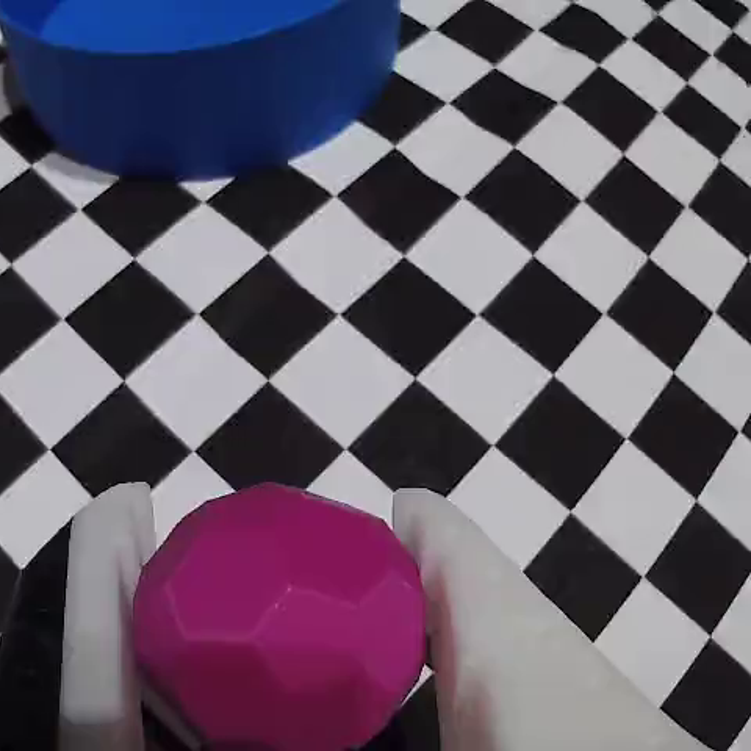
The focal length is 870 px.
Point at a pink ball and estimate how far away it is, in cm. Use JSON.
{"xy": [279, 606], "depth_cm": 8.2}
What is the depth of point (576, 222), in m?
0.182
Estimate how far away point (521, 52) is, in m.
0.204
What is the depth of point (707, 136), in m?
0.194
